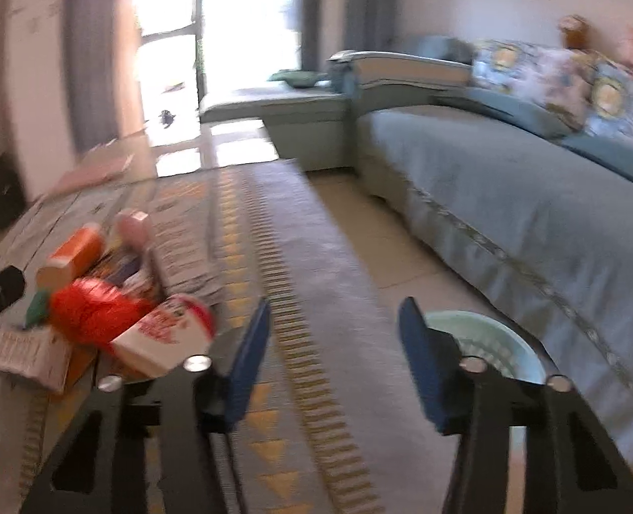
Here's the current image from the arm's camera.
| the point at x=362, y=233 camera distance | 1.137 metres |
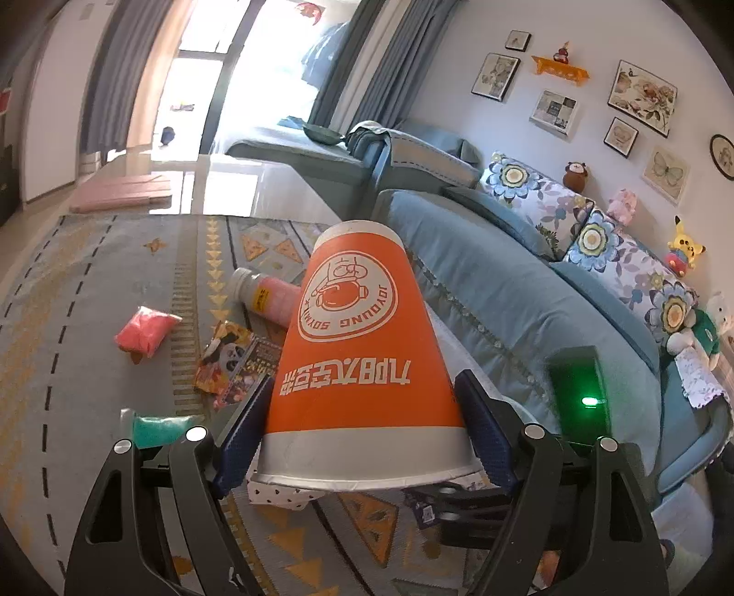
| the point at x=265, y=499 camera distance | 0.153 metres |
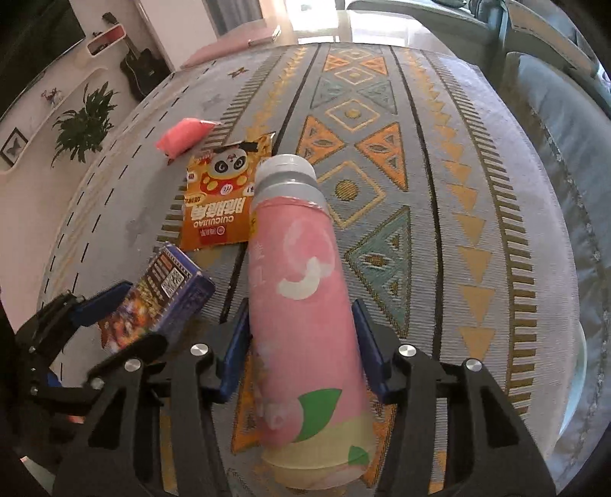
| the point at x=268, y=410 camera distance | 0.072 metres |
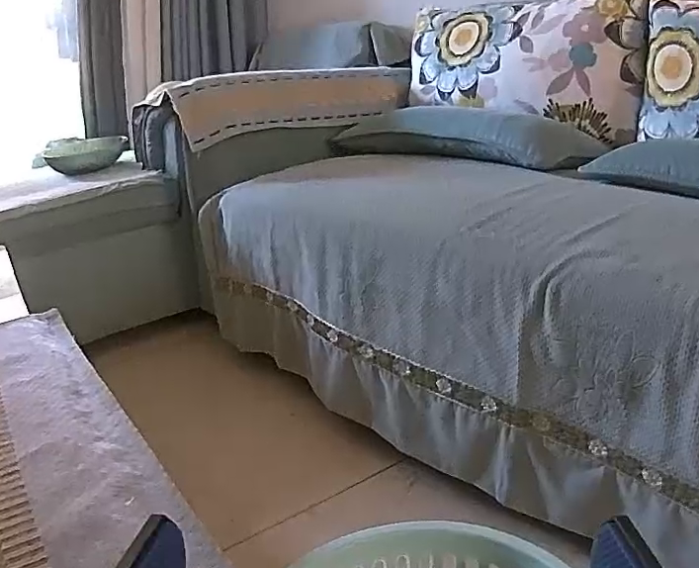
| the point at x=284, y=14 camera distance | 2.556 metres |
